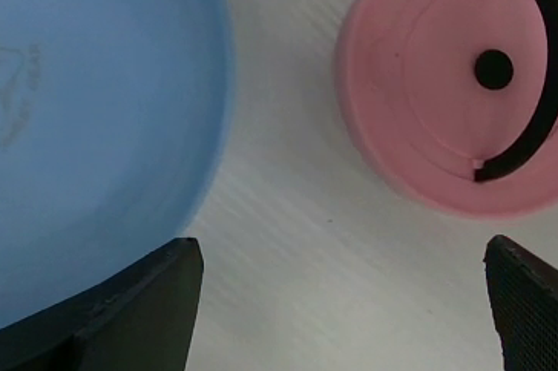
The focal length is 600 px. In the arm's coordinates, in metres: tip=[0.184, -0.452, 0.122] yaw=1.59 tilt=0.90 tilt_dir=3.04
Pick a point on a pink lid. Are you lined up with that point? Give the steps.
Pink lid: at (485, 63)
Where the gripper would land if lowered vertically: (305, 227)
Gap right in the picture ≈ 0.071 m
Gap up in the picture ≈ 0.066 m
Picture right, in the arm's axes = (cos(yaw), sin(yaw)) = (cos(1.59), sin(1.59)) = (-0.019, 1.000)
Picture up, in the arm's axes = (-sin(yaw), cos(yaw)) = (-1.000, -0.019)
Move = gap right * picture right + gap up * picture up = 0.071 * (-0.019, 1.000) + 0.066 * (-1.000, -0.019) = (-0.067, 0.070) m
Goal = tip + move = (0.184, -0.452) + (-0.067, 0.070) = (0.117, -0.382) m
Length of the move = sqrt((-0.067)^2 + 0.070^2) = 0.097 m
Lined up (within 0.02 m)? 0.097 >= 0.02, so no
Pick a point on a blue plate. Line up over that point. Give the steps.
Blue plate: at (36, 74)
Where the gripper would land if lowered vertically: (305, 227)
Gap right in the picture ≈ -0.106 m
Gap up in the picture ≈ 0.061 m
Picture right, in the arm's axes = (cos(yaw), sin(yaw)) = (cos(1.59), sin(1.59)) = (-0.019, 1.000)
Picture up, in the arm's axes = (-sin(yaw), cos(yaw)) = (-1.000, -0.019)
Move = gap right * picture right + gap up * picture up = -0.106 * (-0.019, 1.000) + 0.061 * (-1.000, -0.019) = (-0.059, -0.107) m
Goal = tip + move = (0.184, -0.452) + (-0.059, -0.107) = (0.125, -0.559) m
Length of the move = sqrt((-0.059)^2 + (-0.107)^2) = 0.122 m
Lined up before moving (within 0.02 m)? 0.122 >= 0.02, so no
